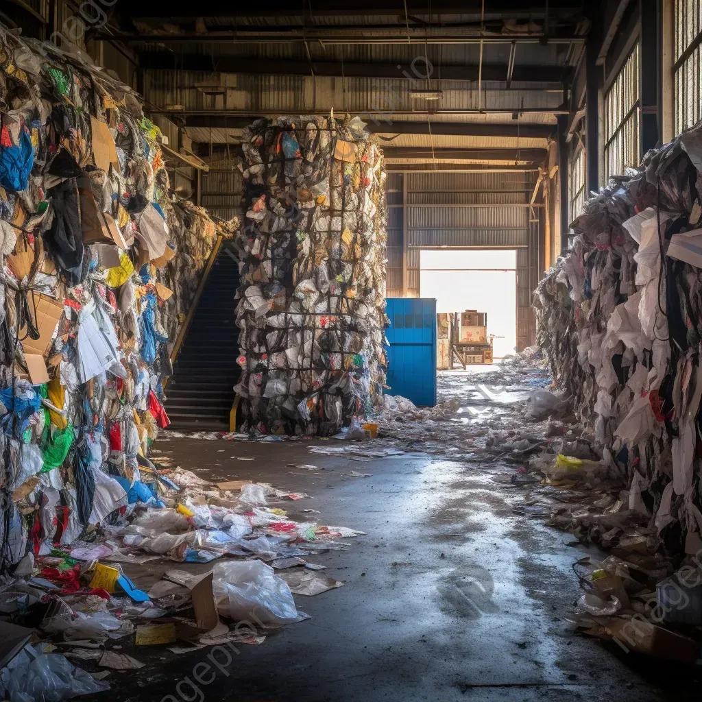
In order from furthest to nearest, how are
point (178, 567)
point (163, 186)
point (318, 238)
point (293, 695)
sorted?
point (318, 238) → point (163, 186) → point (178, 567) → point (293, 695)

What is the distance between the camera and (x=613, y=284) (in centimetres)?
543

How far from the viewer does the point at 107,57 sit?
468 inches

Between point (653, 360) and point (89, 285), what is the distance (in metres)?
3.47

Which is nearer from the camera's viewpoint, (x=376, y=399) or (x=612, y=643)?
(x=612, y=643)

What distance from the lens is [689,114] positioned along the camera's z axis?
5.58 meters

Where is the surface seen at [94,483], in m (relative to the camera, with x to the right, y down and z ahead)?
(-1.60, 0.83, 4.11)

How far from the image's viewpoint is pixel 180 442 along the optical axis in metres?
7.75

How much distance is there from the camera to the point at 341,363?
8.37 m

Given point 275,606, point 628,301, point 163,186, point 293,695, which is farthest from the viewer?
point 163,186

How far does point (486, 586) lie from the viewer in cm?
328

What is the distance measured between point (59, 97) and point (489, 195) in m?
18.4

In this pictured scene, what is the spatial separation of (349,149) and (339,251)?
1.33 meters

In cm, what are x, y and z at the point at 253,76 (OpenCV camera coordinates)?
(-194, -546, 1314)

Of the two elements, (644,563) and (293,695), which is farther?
(644,563)

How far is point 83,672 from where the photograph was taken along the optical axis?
2381 mm

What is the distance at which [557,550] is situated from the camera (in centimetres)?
384

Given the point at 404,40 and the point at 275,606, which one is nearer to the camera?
the point at 275,606

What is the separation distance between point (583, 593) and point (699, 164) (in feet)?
6.68

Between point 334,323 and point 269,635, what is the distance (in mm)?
5846

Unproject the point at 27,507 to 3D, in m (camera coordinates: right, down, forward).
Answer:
(-1.75, 0.85, 3.57)

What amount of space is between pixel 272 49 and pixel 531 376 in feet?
29.8

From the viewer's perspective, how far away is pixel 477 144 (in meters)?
17.5
